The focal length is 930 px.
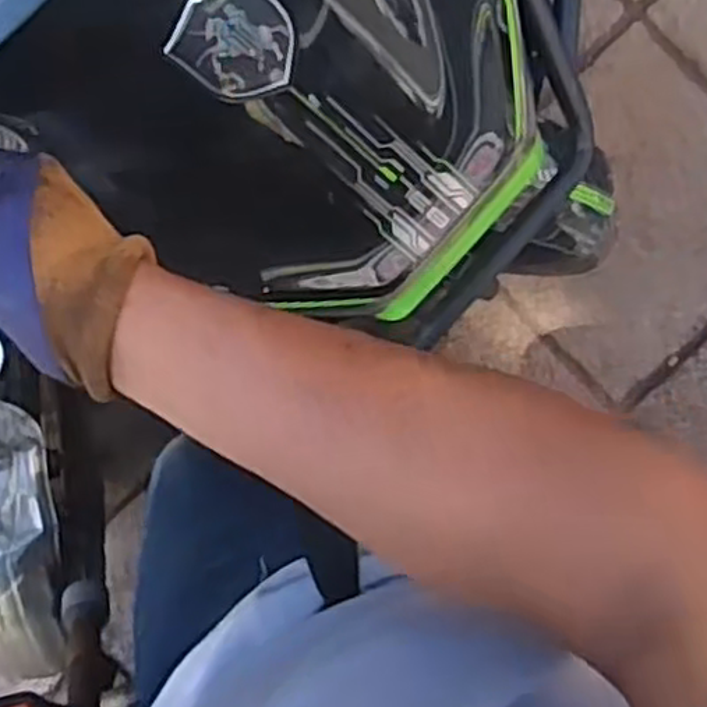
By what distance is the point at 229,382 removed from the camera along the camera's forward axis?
36.7 cm

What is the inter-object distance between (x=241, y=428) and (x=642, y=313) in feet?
3.657

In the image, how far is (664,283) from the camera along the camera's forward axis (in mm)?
1373

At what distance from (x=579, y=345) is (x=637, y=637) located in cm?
108.9

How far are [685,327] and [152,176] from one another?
0.934m

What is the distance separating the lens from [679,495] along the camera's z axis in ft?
1.058

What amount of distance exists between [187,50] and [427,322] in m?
0.395

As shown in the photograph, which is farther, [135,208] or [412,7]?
[135,208]

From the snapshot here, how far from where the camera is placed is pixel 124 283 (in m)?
0.371

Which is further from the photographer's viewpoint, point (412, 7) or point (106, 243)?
point (412, 7)

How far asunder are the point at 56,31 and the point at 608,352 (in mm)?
986

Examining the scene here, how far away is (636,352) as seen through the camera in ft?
4.569

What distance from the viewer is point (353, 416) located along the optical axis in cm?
35.4

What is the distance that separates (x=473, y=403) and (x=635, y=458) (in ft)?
0.189

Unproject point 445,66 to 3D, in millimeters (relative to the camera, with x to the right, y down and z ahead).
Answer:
(58, -180, 571)

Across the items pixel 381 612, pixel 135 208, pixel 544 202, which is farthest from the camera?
pixel 544 202

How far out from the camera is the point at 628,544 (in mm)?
321

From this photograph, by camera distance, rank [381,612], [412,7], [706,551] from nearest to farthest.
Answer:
1. [706,551]
2. [381,612]
3. [412,7]

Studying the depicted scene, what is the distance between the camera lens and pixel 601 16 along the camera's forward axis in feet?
4.293

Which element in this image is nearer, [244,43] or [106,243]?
[106,243]

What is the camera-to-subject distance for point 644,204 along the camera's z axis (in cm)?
135.3

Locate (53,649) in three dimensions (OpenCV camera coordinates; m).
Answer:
(-0.331, 0.323, 1.045)

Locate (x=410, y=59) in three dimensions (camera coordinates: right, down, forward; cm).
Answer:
(3.7, -19.1, 59.0)
